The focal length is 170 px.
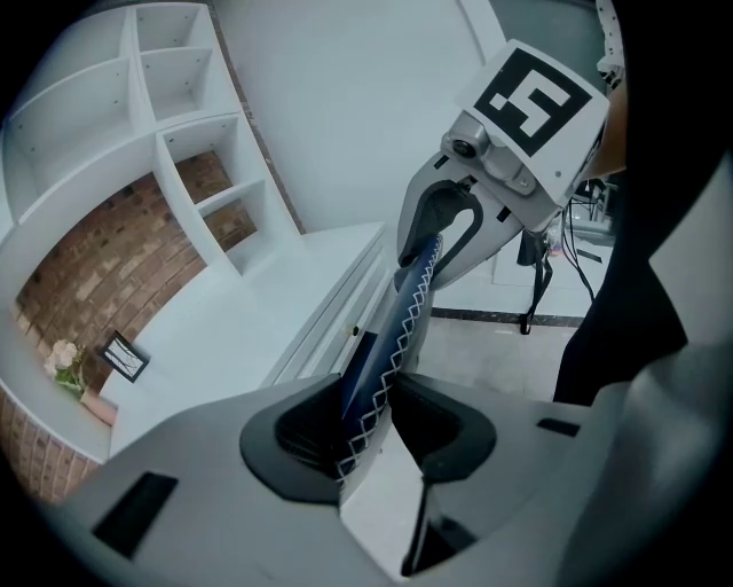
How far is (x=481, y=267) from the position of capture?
0.725 meters

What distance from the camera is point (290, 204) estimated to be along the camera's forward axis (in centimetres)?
91.2

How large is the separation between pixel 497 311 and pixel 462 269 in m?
0.977

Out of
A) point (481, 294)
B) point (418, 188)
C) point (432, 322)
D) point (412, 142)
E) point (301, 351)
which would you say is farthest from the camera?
point (432, 322)

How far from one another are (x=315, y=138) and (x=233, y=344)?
0.863 metres

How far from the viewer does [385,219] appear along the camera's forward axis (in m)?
0.780

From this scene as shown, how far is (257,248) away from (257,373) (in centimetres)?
58.5

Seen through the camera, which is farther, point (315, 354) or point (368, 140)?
point (368, 140)

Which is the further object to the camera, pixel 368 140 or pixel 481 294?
pixel 481 294

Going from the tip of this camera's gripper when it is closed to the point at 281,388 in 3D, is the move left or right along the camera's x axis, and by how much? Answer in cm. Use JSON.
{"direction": "left", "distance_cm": 5.0}

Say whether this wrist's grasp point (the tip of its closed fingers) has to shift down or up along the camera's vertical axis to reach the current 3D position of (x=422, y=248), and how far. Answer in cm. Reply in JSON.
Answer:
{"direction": "up", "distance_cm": 9.9}

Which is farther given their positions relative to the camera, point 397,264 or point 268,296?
point 397,264

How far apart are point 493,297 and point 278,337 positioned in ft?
3.228

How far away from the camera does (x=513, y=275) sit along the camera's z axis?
0.670 metres

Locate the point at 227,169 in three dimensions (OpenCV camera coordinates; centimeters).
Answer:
(-56.2, -50.2, 50.4)

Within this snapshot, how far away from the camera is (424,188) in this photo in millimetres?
138

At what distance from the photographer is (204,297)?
1.580 feet

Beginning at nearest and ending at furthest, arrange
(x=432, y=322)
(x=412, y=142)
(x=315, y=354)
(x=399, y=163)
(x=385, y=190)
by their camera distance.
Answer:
1. (x=315, y=354)
2. (x=412, y=142)
3. (x=399, y=163)
4. (x=385, y=190)
5. (x=432, y=322)

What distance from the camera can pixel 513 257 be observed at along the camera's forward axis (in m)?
0.620

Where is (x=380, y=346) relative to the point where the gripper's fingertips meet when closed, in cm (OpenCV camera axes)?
(0.3, -1.6, 0.4)

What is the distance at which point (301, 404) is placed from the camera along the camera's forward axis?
6.6cm

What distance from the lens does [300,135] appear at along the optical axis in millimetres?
621

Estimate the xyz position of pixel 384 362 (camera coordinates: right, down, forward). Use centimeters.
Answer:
(1.3, 4.6, 10.7)

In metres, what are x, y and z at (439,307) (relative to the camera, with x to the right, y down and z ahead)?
(0.454, 0.099, 1.004)

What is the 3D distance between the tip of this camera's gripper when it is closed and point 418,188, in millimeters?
158

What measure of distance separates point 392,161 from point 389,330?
0.722m

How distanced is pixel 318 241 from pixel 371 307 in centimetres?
26.6
